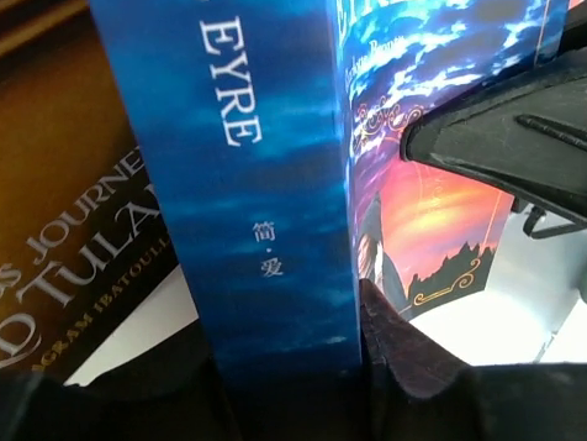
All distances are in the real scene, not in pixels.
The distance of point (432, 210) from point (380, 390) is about 12cm.
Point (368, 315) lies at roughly 10cm from the camera.
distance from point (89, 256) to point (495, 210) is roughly 15cm
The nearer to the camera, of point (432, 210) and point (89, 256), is point (89, 256).
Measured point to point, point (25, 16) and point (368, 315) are 9cm apart.
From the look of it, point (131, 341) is 15cm from the camera.
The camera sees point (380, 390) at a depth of 7cm.
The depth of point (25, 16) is 9cm.
